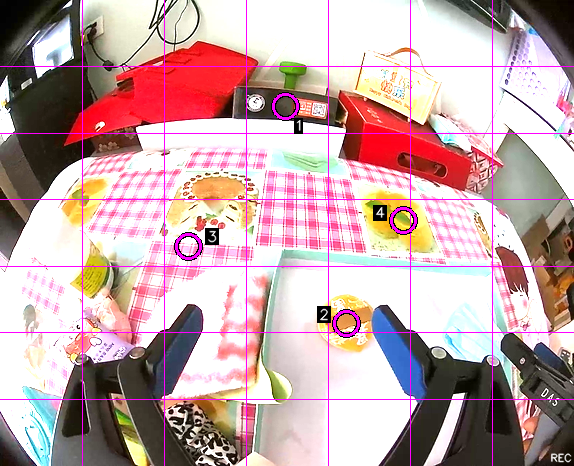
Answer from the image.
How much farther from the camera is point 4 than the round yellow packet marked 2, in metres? approximately 0.101 m
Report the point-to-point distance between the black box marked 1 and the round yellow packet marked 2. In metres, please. approximately 0.335 m
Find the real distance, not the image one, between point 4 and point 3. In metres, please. approximately 0.271 m
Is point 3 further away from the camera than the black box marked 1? no
